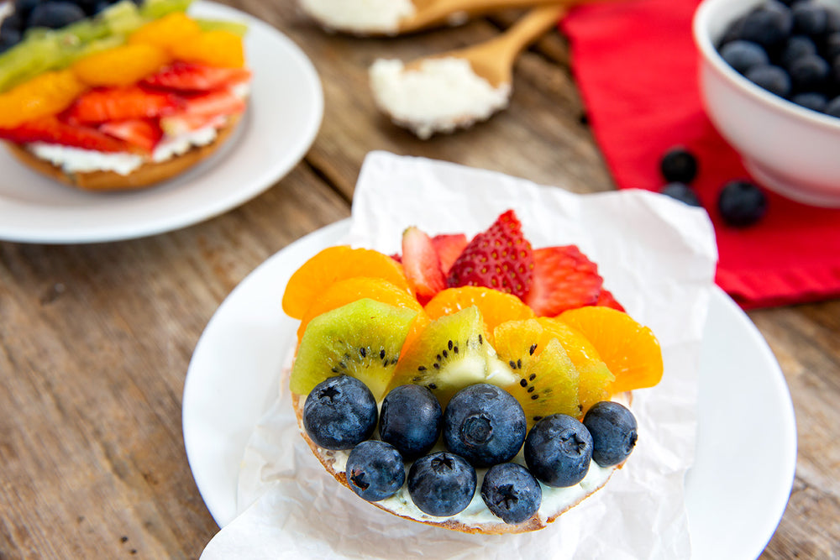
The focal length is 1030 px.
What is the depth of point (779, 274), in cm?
38.0
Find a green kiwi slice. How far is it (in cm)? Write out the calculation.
Pixel: (451, 356)
Edges: (394, 373), (491, 348)
Span in pixels = √((491 - 394)² + (373 - 348)²) = 100 px
Physical span ≈ 2.6 cm
Depth = focal length × physical span / span in pixels = 1030 × 2.6 / 100 = 26.8 cm
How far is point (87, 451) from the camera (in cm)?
31.6
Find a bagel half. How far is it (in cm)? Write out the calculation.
Pixel: (478, 504)
Edges: (319, 461), (599, 489)
Span in pixels = √((599 - 319)² + (489 - 461)²) = 281 px
Physical span ≈ 7.3 cm
Depth = focal length × physical span / span in pixels = 1030 × 7.3 / 281 = 26.8 cm
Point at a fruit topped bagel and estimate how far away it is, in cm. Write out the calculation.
Pixel: (468, 375)
Edges: (296, 348), (629, 405)
Span in pixels = √((629 - 296)² + (405 - 348)²) = 338 px
Physical span ≈ 8.8 cm
Depth = focal length × physical span / span in pixels = 1030 × 8.8 / 338 = 26.8 cm
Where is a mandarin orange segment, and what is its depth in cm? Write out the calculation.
Pixel: (337, 272)
Edges: (283, 294), (394, 260)
Span in pixels = √((394 - 283)² + (294 - 260)²) = 116 px
Physical span ≈ 3.3 cm
Depth = focal length × physical span / span in pixels = 1030 × 3.3 / 116 = 29.3 cm
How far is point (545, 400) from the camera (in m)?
0.268
